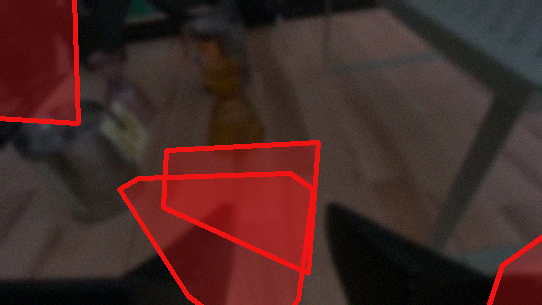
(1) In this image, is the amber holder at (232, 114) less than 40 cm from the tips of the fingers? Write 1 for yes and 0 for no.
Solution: 1
